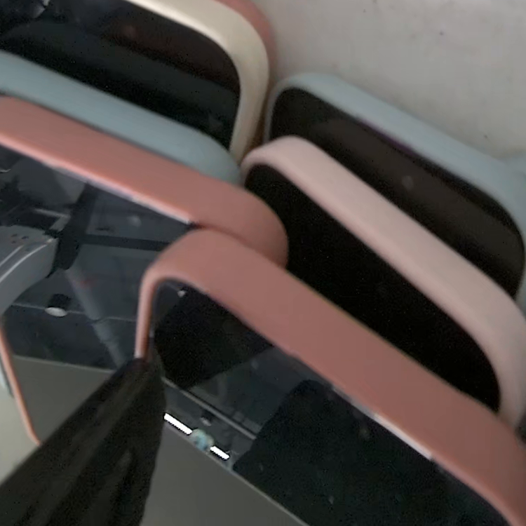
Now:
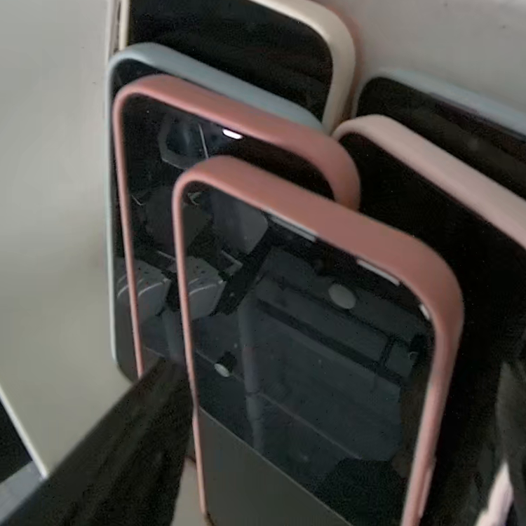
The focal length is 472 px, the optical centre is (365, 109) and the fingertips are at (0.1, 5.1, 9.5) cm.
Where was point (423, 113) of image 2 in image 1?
[349, 132]
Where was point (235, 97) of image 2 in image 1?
[109, 133]
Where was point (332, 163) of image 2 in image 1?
[253, 228]
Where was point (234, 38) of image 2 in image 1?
[108, 37]
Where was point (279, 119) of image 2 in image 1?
[169, 167]
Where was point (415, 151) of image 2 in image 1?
[343, 199]
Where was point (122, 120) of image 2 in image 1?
out of view
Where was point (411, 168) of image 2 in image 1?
[339, 223]
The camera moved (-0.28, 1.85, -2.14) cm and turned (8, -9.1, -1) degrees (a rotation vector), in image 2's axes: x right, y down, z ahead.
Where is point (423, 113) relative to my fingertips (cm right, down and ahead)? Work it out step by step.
In image 1: (349, 132)
Lens distortion: small
With the camera's turn undone = (349, 132) rotated by (-8, 9.1, 1) degrees = (424, 200)
Disparity in y = 200 - 113 = 87 px
Pixels from centre = 200 - 109 = 91 px
Depth = (focal length * move down - pixels from centre * move ahead) / disparity = (472 * 1.85 - 91 * (-2.14)) / 87 = (873.2 - (-194.74)) / 87 = 1067.94 / 87 = 12.3 cm
Right of the camera = (x - centre x) * depth / focal length = (423 - 365) * 12.3 / 472 = 1.5 cm
Down from the camera = (y - centre y) * depth / focal length = (113 - 109) * 12.3 / 472 = 0.1 cm
Offset = (right, down, depth) - fingertips = (1.5, 0.1, 12.3) - (0.1, 5.1, 9.5) = (1.4, -5.0, 2.8) cm
Is that point where the fingertips would close? no
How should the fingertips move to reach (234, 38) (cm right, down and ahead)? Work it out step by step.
In image 1: (108, 37)
Lens distortion: small
With the camera's turn undone = (108, 37) rotated by (-8, 9.1, 1) degrees = (201, 103)
Disparity in y = 103 - 38 = 65 px
Pixels from centre = 103 - 109 = -6 px
Depth = (focal length * move down - pixels from centre * move ahead) / disparity = (472 * 1.85 - (-6) * (-2.14)) / 65 = (873.2 - 12.84) / 65 = 860.36 / 65 = 13.2 cm
Right of the camera: about -3.6 cm
Down from the camera: about -1.8 cm
Offset = (right, down, depth) - fingertips = (-3.6, -1.8, 13.2) - (0.1, 5.1, 9.5) = (-3.7, -6.9, 3.7) cm
Is that point where the fingertips would close? no
